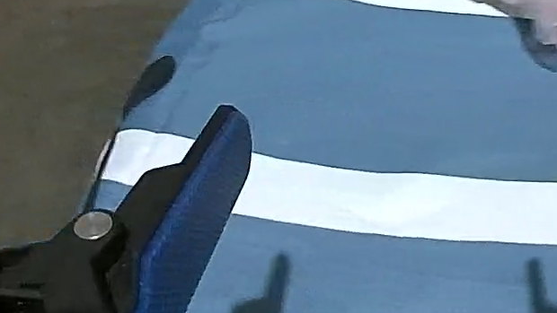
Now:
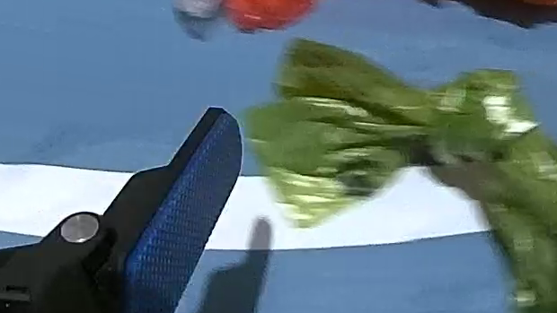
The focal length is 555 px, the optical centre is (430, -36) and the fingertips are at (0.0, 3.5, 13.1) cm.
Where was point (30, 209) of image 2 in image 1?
[410, 214]
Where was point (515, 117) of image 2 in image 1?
out of view
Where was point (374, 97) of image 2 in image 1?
out of view
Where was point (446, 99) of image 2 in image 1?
out of view
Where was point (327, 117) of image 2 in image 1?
out of view
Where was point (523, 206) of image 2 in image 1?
out of view
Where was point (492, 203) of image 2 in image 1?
out of view
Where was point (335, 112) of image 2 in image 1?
out of view
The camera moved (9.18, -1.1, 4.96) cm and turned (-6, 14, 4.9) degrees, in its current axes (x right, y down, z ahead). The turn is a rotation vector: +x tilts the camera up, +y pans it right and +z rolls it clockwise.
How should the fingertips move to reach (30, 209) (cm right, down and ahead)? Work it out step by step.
In image 1: (410, 214)
Lens distortion: too large to triangulate
Estimated depth ≈ 13.9 cm
Right of the camera ≈ -13.7 cm
Down from the camera ≈ 8.4 cm
Offset = (right, down, depth) − fingertips = (-13.7, 8.4, 13.9) − (0.0, 3.5, 13.1) = (-13.7, 4.9, 0.8) cm
Between the fingers? no
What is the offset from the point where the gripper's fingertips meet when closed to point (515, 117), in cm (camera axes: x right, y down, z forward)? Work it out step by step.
In image 1: out of view, so can't triangulate
Estimated depth ≈ 15.7 cm
Right of the camera ≈ 2.5 cm
Down from the camera ≈ 4.5 cm
Offset = (right, down, depth) − fingertips = (2.5, 4.5, 15.7) − (0.0, 3.5, 13.1) = (2.5, 1.0, 2.6) cm
Between the fingers? no
